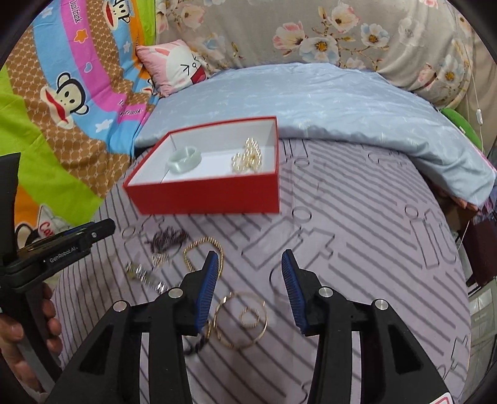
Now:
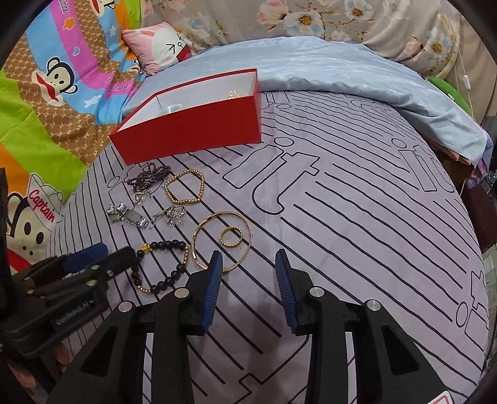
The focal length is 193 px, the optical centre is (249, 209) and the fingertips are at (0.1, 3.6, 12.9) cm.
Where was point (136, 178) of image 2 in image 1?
[152, 237]
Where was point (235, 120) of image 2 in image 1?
[255, 193]
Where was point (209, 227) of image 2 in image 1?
[229, 306]
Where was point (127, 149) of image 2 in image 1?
[141, 202]
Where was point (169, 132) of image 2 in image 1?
[186, 195]
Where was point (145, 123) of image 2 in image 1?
[161, 184]
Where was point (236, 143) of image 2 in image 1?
[255, 211]
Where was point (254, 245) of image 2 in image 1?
[270, 327]
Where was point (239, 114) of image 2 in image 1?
[260, 189]
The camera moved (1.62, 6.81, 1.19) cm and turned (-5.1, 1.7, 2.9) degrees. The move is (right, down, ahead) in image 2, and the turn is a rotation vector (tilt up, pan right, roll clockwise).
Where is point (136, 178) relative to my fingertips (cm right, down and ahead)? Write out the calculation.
Match in image 1: (152, 237)
Lens distortion: too large to triangulate
Depth ≈ 21.7 cm
Right of the camera ≈ -14.7 cm
Down from the camera ≈ -3.9 cm
From the fingertips = (right, down, depth) - fingertips = (-14.7, -3.9, 21.7) - (0.1, 3.6, 12.9) = (-14.8, -7.5, 8.8) cm
Between the fingers? no
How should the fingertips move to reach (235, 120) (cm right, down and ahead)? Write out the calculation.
Match in image 1: (255, 193)
Lens distortion: too large to triangulate
Depth ≈ 21.4 cm
Right of the camera ≈ -1.7 cm
Down from the camera ≈ -10.6 cm
From the fingertips = (right, down, depth) - fingertips = (-1.7, -10.6, 21.4) - (0.1, 3.6, 12.9) = (-1.8, -14.2, 8.5) cm
Between the fingers? no
